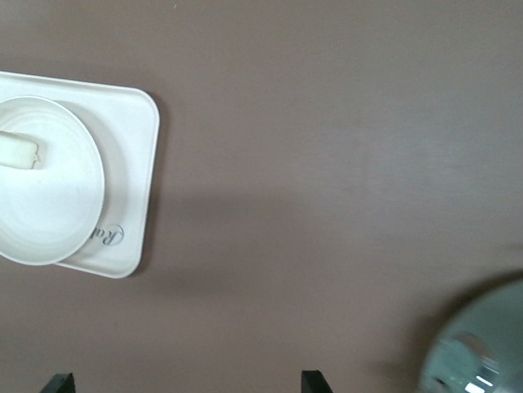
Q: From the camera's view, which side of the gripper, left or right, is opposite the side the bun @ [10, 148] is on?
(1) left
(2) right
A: 2
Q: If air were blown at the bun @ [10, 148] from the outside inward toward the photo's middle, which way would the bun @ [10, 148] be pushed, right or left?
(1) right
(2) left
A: 1
